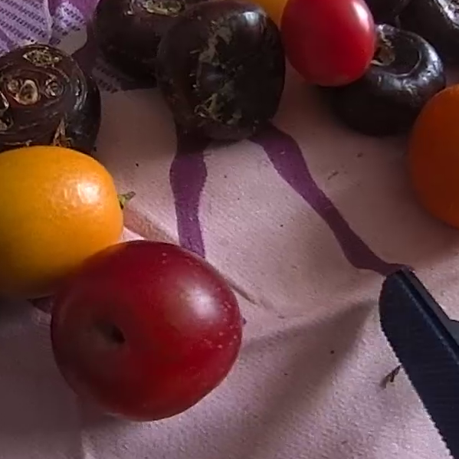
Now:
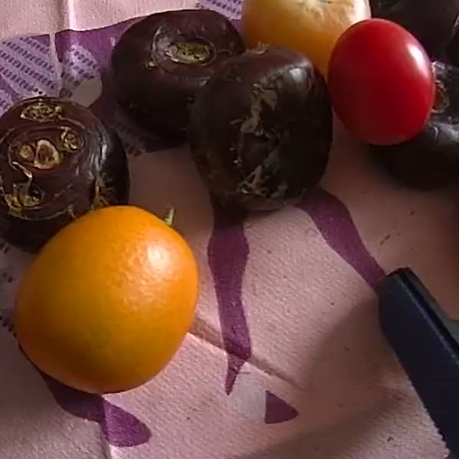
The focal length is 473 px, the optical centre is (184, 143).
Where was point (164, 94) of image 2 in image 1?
[139, 38]
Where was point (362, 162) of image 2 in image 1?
[314, 108]
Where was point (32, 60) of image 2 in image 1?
[27, 14]
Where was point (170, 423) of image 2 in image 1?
hidden
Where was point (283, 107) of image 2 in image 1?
[237, 43]
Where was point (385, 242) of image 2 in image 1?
[333, 178]
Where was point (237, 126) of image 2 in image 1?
[196, 55]
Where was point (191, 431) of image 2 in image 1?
hidden
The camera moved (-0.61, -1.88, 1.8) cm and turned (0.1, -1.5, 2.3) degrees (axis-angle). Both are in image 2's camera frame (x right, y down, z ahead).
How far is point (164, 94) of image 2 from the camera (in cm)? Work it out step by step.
Same point in image 1: (139, 38)
Lens distortion: small
Corrected for the turn = (139, 38) rotated by (-0.1, 1.5, -2.3) degrees = (147, 41)
Parallax in y = 41 - 94 = -53 px
Pixels from centre = 41 - 143 = -102 px
Depth = (focal length × move down - pixels from centre × move ahead) / parallax = (473 × (-1.88) - (-102) × 1.8) / (-53) = (-889.24 - (-183.6)) / (-53) = -705.64 / (-53) = 13.3 cm
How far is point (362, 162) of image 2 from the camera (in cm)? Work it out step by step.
Same point in image 1: (314, 108)
Lens distortion: too large to triangulate
Estimated depth ≈ 13.4 cm
